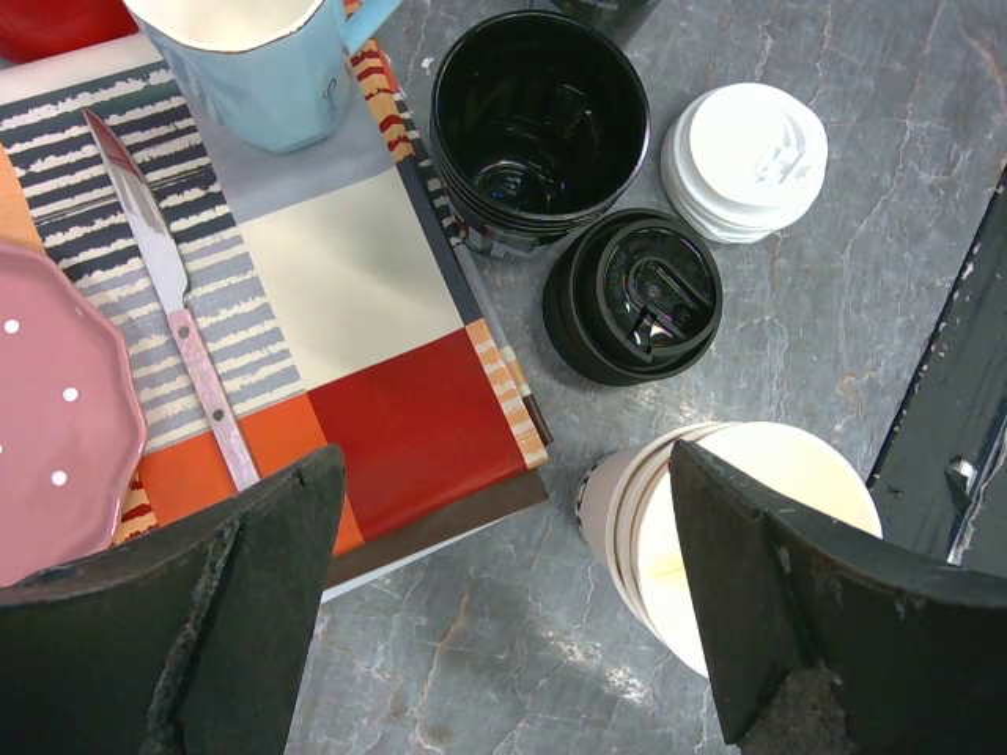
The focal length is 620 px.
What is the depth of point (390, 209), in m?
0.339
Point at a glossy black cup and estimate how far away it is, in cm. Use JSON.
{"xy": [540, 114], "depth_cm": 30.0}
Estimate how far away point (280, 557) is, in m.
0.110
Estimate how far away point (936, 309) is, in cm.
38.8
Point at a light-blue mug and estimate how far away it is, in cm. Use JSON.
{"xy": [263, 63], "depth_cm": 24.1}
